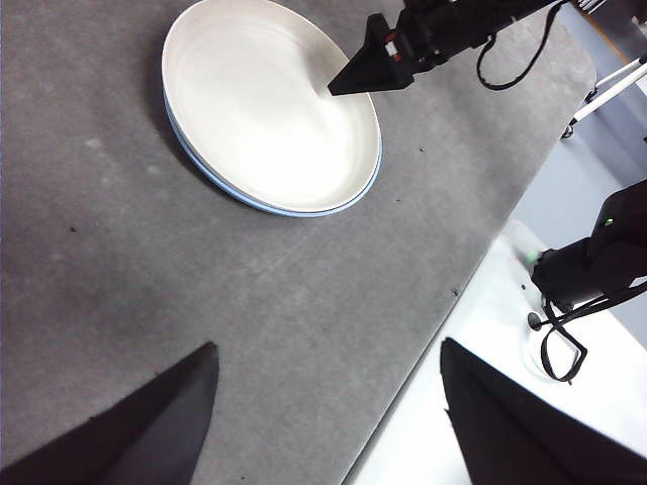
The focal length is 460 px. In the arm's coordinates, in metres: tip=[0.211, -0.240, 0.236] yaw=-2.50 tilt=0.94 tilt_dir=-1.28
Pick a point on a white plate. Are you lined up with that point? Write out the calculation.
White plate: pixel (264, 101)
Where the gripper would land if it went straight down: (193, 437)
Error right in the picture ≈ 0.022 m
Error up in the picture ≈ 0.283 m
Picture right, in the arm's axes = (cos(yaw), sin(yaw)) = (cos(-2.50), sin(-2.50)) = (-0.801, -0.598)
Picture up, in the arm's axes = (-sin(yaw), cos(yaw)) = (0.598, -0.801)
Move = error right × picture right + error up × picture up = 0.022 × (-0.801, -0.598) + 0.283 × (0.598, -0.801) = (0.152, -0.240) m
New position = tip + move = (0.211, -0.240) + (0.152, -0.240) = (0.363, -0.480) m
Length of the move = √(0.152² + (-0.240)²) = 0.284 m
Lined up (within 0.02 m)? 0.284 ≥ 0.02, so no
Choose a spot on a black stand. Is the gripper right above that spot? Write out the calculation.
Black stand: pixel (586, 274)
Where the gripper would land if it went straight down: (193, 437)
Error right in the picture ≈ 0.340 m
Error up in the picture ≈ 0.151 m
Picture right, in the arm's axes = (cos(yaw), sin(yaw)) = (cos(-2.50), sin(-2.50)) = (-0.801, -0.598)
Picture up, in the arm's axes = (-sin(yaw), cos(yaw)) = (0.598, -0.801)
Move = error right × picture right + error up × picture up = 0.340 × (-0.801, -0.598) + 0.151 × (0.598, -0.801) = (-0.182, -0.324) m
New position = tip + move = (0.211, -0.240) + (-0.182, -0.324) = (0.029, -0.564) m
Length of the move = √((-0.182)² + (-0.324)²) = 0.372 m
Lined up (within 0.02 m)? 0.372 ≥ 0.02, so no
